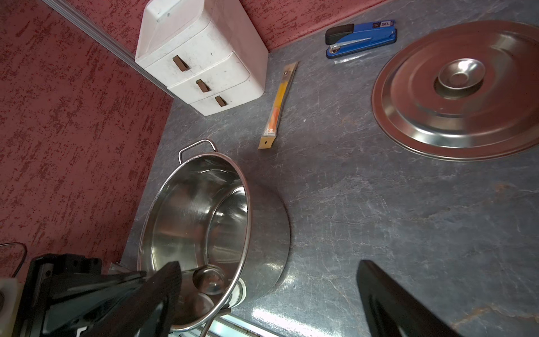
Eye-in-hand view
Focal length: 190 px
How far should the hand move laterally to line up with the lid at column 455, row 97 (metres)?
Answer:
That's 0.32 metres right.
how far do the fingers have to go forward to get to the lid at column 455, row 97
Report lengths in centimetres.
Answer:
27 centimetres ahead.
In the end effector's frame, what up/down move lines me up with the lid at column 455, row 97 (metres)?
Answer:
Move 0.04 metres up.
